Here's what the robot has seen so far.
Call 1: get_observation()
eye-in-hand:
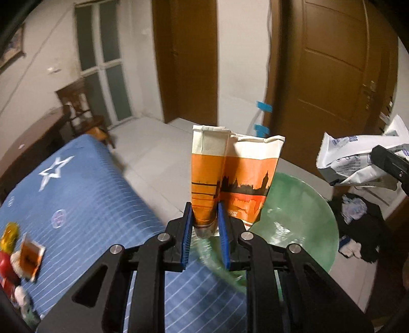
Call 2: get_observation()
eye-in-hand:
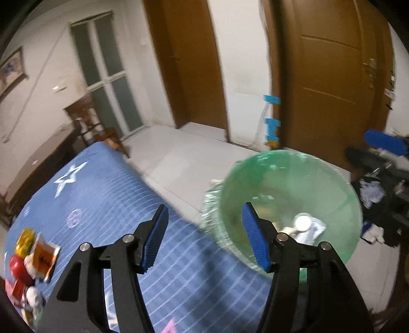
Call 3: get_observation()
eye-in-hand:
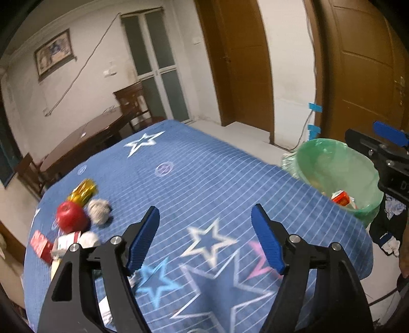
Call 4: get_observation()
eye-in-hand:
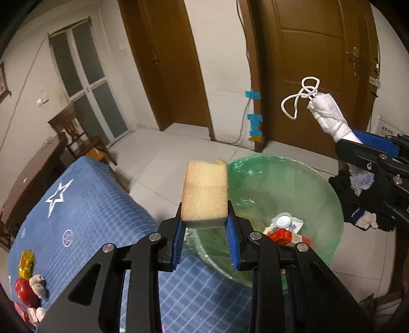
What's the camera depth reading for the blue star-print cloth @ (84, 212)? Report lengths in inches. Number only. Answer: 10.0
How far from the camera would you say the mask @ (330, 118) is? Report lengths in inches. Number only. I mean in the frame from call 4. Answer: 4.1
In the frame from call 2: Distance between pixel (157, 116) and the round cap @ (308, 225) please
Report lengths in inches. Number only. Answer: 98.9
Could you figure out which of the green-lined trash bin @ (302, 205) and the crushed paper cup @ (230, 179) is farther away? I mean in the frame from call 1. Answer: green-lined trash bin
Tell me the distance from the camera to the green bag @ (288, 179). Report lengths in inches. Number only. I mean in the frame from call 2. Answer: 12.2
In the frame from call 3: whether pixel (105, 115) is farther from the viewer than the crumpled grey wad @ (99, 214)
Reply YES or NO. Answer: YES
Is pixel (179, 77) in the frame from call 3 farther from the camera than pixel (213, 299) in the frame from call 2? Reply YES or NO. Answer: YES
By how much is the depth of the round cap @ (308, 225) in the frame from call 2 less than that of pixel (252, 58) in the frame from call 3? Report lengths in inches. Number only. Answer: 45.6
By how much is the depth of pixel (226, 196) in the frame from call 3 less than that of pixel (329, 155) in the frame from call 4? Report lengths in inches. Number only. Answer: 35.7
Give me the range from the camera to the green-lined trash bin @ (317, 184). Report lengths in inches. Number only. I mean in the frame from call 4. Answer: 9.6
